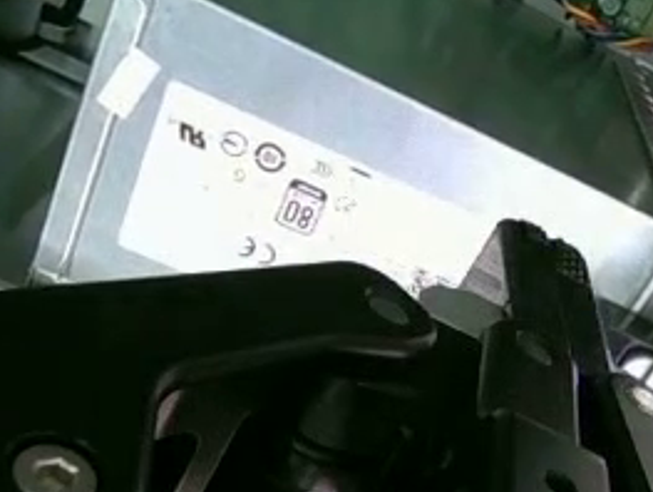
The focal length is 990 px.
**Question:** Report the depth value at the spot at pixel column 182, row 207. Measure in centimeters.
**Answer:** Somewhere near 22.7 cm.

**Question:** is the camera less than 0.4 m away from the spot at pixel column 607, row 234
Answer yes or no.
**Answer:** Yes

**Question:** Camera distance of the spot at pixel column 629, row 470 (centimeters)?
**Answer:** About 10.4 cm.

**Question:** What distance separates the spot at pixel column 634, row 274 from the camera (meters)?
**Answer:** Looks like 0.217 m.

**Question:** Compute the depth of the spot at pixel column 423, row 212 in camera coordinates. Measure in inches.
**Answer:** 8.6 in, roughly.

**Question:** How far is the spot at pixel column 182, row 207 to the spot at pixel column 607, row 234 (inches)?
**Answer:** Straight line: 3.7 in.

